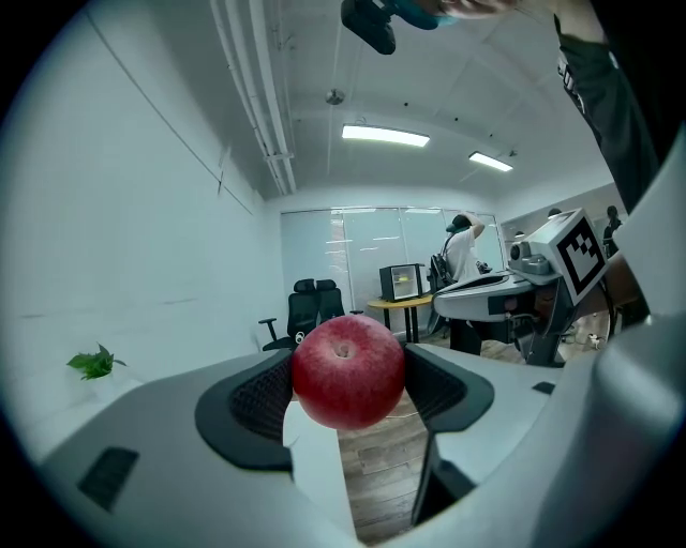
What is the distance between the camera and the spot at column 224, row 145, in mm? 1133 mm
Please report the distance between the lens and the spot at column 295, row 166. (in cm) 259.7 cm
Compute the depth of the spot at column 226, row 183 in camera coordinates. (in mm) 1280 mm
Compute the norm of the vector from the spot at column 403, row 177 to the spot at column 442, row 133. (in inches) 43.1 in
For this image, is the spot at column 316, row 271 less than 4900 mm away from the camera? Yes
